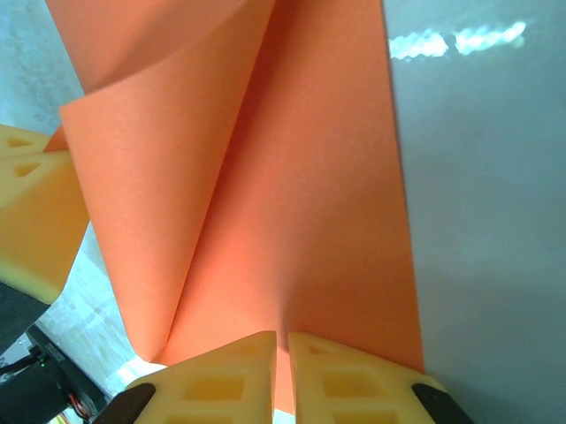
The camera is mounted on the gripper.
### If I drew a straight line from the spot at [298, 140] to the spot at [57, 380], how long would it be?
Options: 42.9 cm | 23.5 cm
42.9 cm

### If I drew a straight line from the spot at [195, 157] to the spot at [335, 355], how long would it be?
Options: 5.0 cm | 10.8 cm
5.0 cm

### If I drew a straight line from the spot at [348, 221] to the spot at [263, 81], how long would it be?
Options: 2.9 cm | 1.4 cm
2.9 cm

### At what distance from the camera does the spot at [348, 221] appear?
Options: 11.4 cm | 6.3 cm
6.3 cm

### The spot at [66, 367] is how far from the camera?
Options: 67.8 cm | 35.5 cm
35.5 cm

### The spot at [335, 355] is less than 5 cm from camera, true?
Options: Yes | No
No

